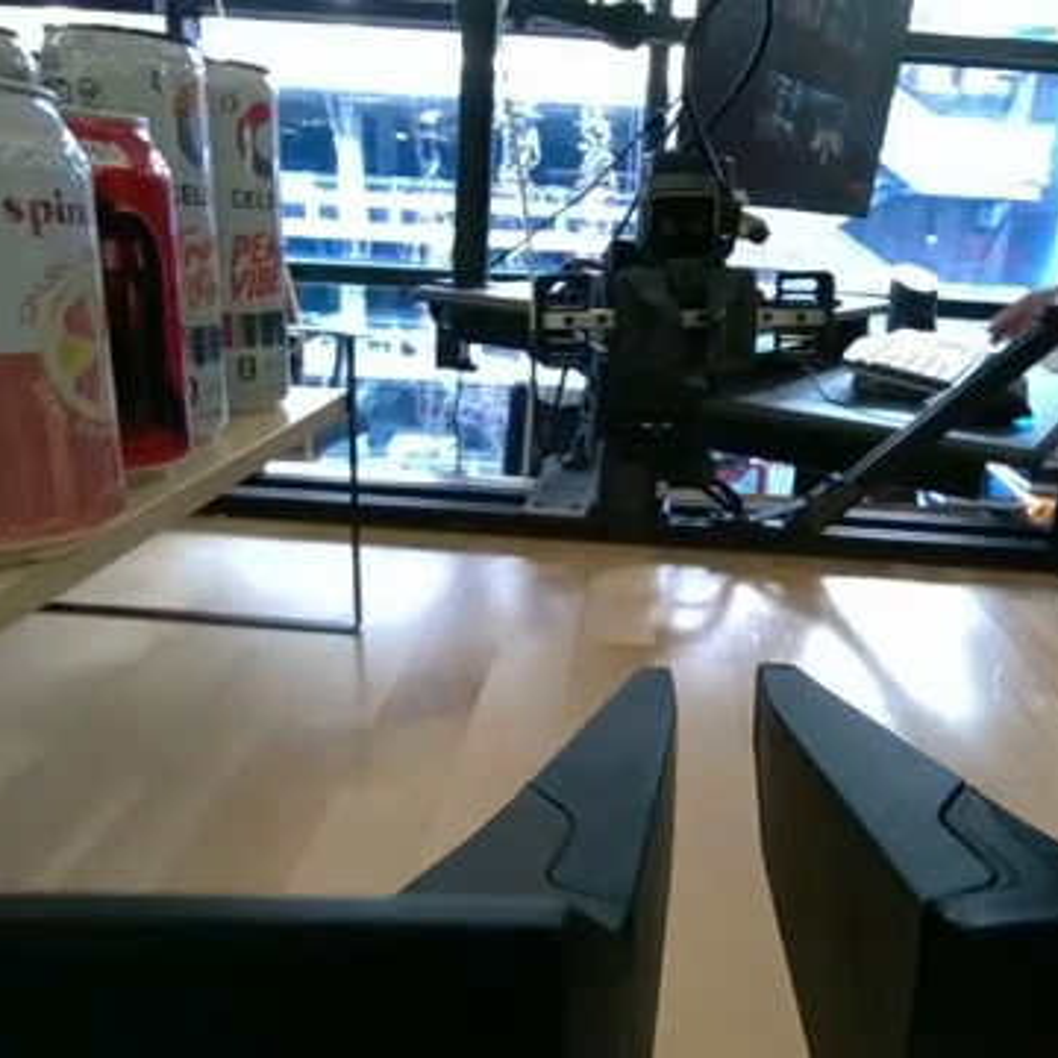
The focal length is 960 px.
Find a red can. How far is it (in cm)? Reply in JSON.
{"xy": [116, 133], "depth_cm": 30.2}
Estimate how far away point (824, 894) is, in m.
0.08
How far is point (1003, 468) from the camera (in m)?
0.88
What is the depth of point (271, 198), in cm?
44.8
